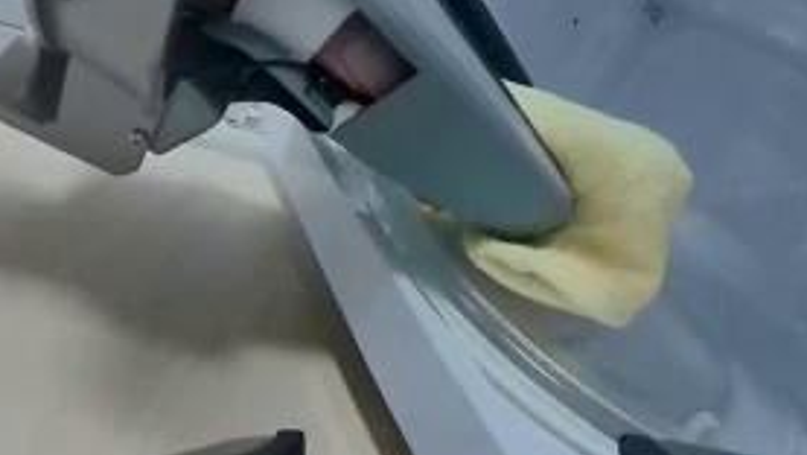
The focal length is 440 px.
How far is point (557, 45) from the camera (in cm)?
30.3
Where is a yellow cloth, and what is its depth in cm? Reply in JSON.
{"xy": [598, 266], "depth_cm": 14.0}
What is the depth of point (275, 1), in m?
0.094
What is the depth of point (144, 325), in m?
0.124
